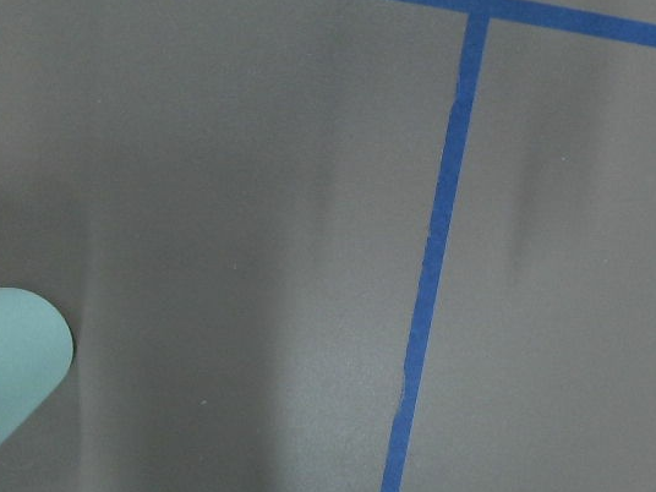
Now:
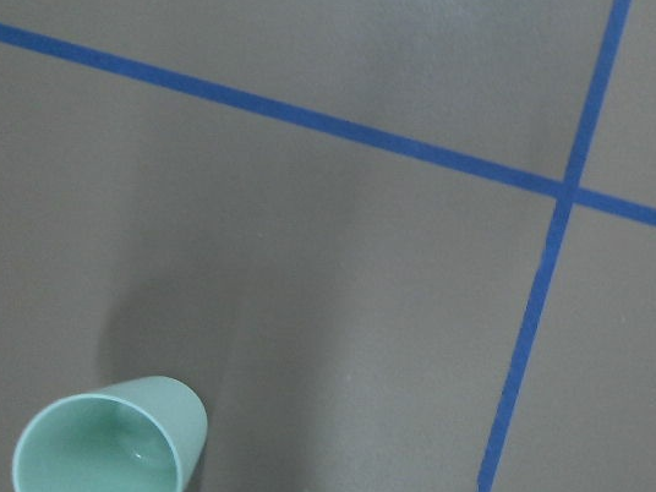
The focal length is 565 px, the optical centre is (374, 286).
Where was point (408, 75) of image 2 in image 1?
out of view
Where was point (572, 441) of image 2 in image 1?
[510, 313]
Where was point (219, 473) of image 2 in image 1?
[101, 390]
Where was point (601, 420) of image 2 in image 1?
[543, 285]
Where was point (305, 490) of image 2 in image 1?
[205, 399]
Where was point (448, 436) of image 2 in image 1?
[365, 321]
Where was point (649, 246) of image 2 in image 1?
[587, 65]
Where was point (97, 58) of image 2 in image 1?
out of view
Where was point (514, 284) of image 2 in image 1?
[425, 129]
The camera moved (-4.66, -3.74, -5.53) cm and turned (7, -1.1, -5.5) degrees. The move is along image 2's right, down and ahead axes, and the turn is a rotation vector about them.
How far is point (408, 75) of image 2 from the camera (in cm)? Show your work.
Match in image 1: out of view, so can't triangulate
Depth ≈ 31.6 cm
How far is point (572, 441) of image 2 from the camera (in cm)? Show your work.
Match in image 1: (510, 313)
Lens distortion: small
Without the rotation = (510, 313) rotated by (-7, 1.1, 5.5) degrees = (517, 397)
Disparity in x = 517 - 572 = -55 px
Pixels from centre = 517 - 374 = 143 px
Depth = (focal length × move right - pixels from centre × move ahead) / disparity = (565 × (-4.66) - 143 × (-5.53)) / (-55) = (-2632.9 - (-790.79)) / (-55) = -1842.11 / (-55) = 33.5 cm
